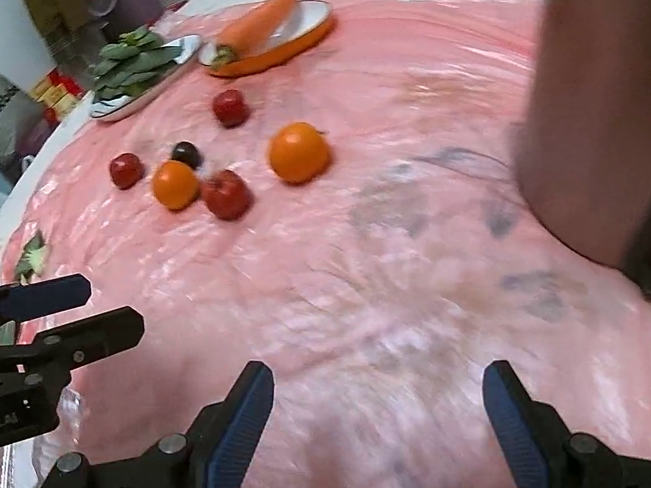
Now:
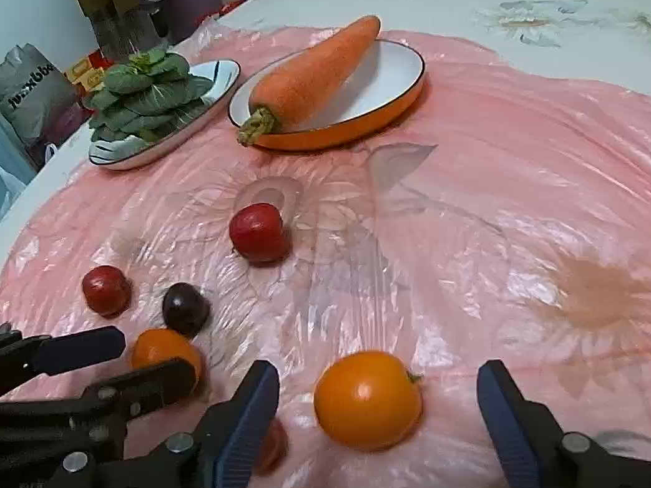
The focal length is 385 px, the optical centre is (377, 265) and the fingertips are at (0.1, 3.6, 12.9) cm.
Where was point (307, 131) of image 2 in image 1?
[256, 56]
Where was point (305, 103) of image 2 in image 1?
[253, 41]
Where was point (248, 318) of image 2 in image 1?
[227, 150]
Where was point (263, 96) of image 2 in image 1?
[224, 39]
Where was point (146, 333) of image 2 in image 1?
[163, 167]
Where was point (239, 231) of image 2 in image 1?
[219, 105]
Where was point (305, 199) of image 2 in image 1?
[257, 90]
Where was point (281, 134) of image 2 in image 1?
[238, 61]
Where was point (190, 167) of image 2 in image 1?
[178, 94]
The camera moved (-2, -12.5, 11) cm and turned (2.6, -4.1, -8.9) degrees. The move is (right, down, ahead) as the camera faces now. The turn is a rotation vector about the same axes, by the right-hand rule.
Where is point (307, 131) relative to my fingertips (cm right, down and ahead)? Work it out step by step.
Same point in image 1: (256, 56)
Lens distortion: too large to triangulate
Estimated depth ≈ 25.2 cm
Right of the camera ≈ -4.9 cm
Down from the camera ≈ -9.2 cm
From the fingertips = (right, down, depth) - fingertips = (-4.9, -9.2, 25.2) - (0.1, 3.6, 12.9) = (-5.0, -12.8, 12.3) cm
Between the fingers? no
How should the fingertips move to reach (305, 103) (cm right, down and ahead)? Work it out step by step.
Same point in image 1: (253, 41)
Lens distortion: too large to triangulate
Estimated depth ≈ 26.0 cm
Right of the camera ≈ -5.3 cm
Down from the camera ≈ -11.8 cm
From the fingertips = (right, down, depth) - fingertips = (-5.3, -11.8, 26.0) - (0.1, 3.6, 12.9) = (-5.4, -15.4, 13.1) cm
Between the fingers? no
